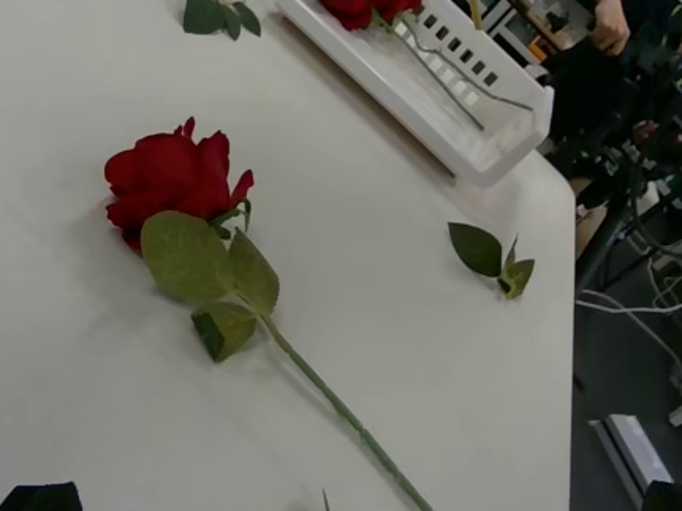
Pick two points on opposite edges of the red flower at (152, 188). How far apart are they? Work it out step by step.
Actual size ≈ 7.8 cm
Edge pixels: (107, 208), (228, 157)
Apparent size = sqrt((228 - 107)^2 + (208 - 157)^2) = 131 px
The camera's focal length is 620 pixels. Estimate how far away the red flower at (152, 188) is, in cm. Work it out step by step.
Distance from the camera = focal length * actual size / apparent size = 620 * 7.8 / 131 = 36.9 cm
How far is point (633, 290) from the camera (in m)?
3.440
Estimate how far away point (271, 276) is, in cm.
38.2
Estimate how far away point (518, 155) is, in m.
0.720
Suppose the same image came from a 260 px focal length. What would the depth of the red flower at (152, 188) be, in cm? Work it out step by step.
Distance from the camera = focal length * actual size / apparent size = 260 * 7.8 / 131 = 15.5 cm
